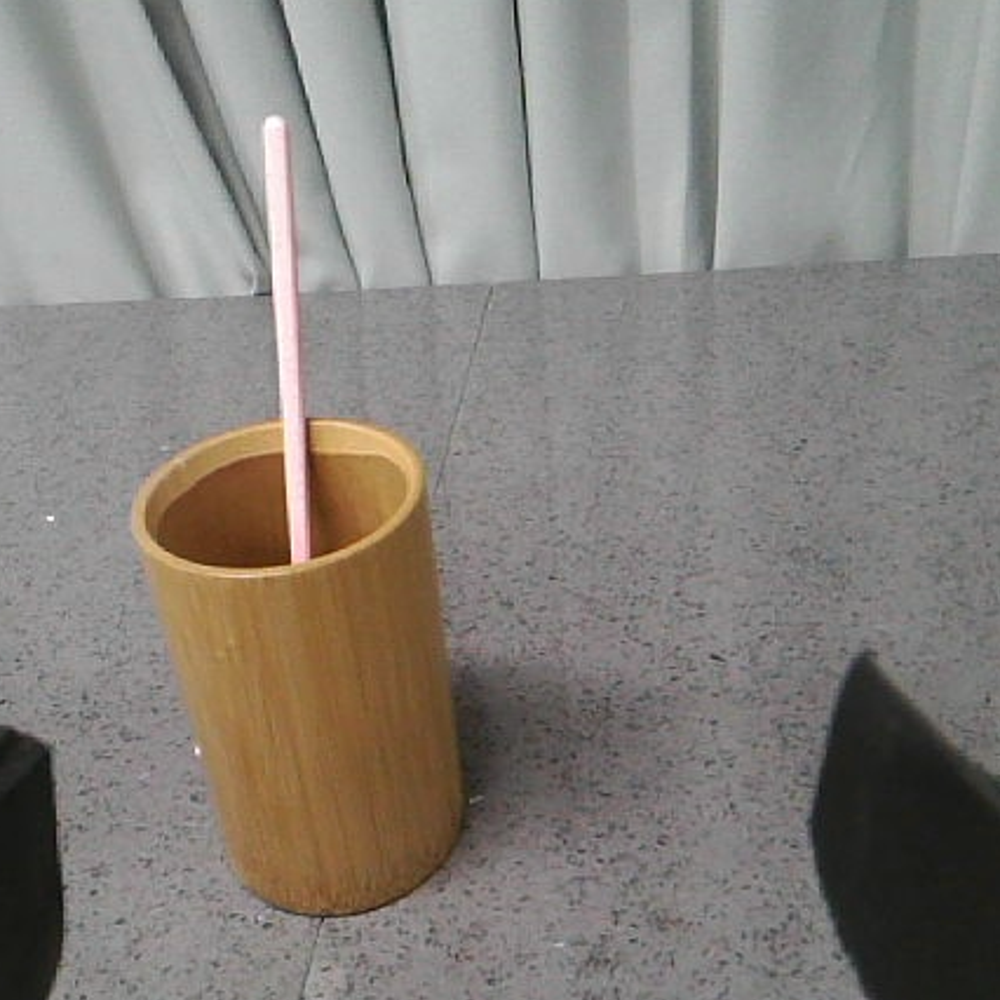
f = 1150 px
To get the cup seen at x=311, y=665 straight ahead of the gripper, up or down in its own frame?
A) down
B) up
A
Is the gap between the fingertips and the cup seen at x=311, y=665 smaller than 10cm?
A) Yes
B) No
B
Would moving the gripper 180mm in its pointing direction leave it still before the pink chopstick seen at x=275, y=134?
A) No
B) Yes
B
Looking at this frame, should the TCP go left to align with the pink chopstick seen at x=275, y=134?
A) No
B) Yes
B
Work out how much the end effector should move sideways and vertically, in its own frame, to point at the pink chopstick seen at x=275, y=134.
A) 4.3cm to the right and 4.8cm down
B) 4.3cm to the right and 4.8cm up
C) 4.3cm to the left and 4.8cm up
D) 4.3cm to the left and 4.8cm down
C
